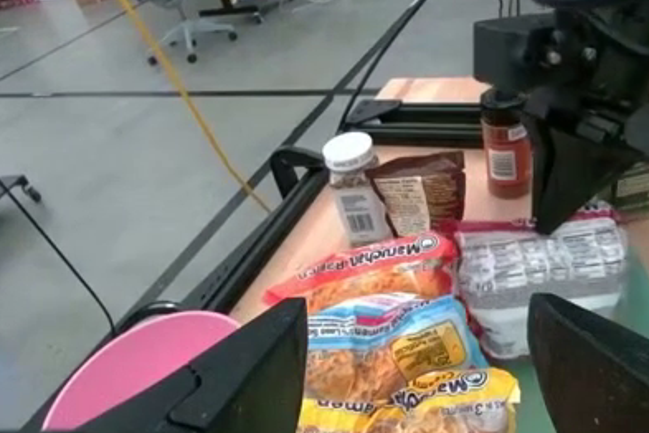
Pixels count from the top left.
**With the camera held level facing north, which way from centre lies the pink bowl at [136, 372], east or west?**
west

**Would a gripper starting at the right edge of the image have more or less risk of hitting the white packet at [542, 271] than one at the left edge?**
more

**Suppose I mirror this picture across its horizontal axis. Would the pink bowl at [136, 372] then appear on the left or right?**
left

